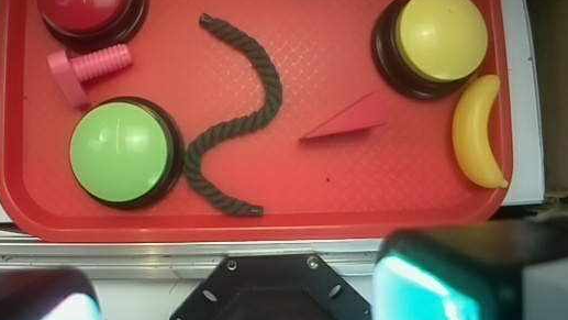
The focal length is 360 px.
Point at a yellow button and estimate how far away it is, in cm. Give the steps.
Pixel: (441, 30)
Endpoints: (408, 2), (475, 69)
Size in the image = sqrt((475 - 408)**2 + (69 - 2)**2) = 95 px
Actual size ~ 7.1 cm
Depth = focal length * actual size / size in the image = 360 * 7.1 / 95 = 26.9 cm
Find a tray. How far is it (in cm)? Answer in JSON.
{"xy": [390, 176], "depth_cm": 29.0}
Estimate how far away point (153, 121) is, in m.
0.258
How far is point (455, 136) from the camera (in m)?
0.281
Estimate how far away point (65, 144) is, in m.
0.293
